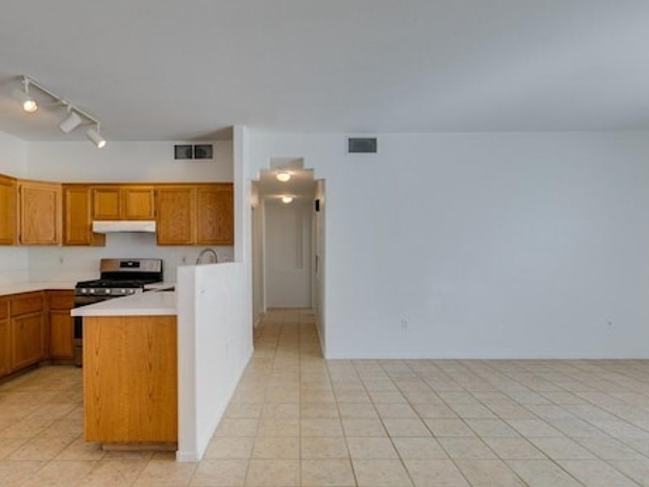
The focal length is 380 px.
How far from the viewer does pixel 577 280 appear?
4956 millimetres

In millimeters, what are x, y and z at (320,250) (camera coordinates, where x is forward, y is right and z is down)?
(5208, -64, 102)

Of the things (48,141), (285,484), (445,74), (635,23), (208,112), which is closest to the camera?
(285,484)

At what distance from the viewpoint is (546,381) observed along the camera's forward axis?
402cm

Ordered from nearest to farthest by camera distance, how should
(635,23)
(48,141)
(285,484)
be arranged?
1. (285,484)
2. (635,23)
3. (48,141)

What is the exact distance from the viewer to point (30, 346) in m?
3.95

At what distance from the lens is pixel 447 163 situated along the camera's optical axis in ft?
16.1

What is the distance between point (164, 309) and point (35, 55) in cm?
207

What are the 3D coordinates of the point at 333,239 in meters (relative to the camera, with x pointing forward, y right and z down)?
(4.82, 0.10, -0.05)

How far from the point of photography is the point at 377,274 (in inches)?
191

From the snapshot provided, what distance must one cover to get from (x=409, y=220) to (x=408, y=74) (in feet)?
6.77

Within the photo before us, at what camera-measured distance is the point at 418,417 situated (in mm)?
3076

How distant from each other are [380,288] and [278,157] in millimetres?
2095

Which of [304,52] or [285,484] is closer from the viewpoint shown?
[285,484]

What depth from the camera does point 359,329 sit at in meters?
4.81

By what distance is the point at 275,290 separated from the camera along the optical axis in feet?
29.4

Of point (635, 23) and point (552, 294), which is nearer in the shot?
point (635, 23)

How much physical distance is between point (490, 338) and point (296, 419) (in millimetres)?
2995

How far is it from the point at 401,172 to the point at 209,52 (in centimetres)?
286

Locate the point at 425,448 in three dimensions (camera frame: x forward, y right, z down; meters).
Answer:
(2.59, 0.67, 1.38)

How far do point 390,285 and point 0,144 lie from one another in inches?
198

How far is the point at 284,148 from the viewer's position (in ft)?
15.7
